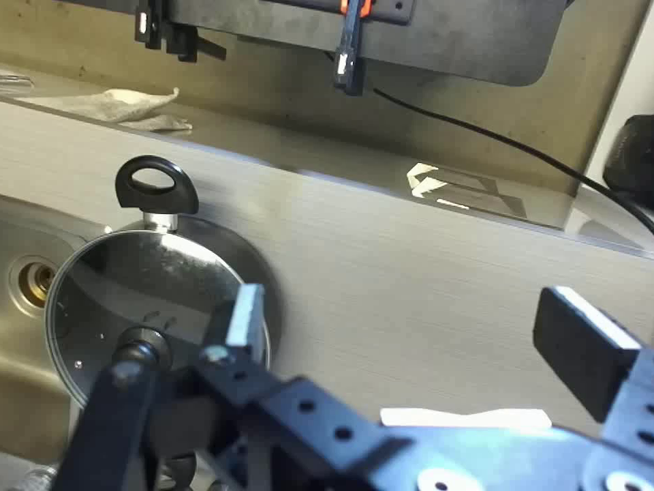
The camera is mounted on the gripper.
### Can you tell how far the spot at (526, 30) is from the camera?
487 mm

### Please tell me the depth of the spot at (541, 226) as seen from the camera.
545 mm

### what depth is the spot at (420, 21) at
495 mm

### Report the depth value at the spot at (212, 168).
560 mm

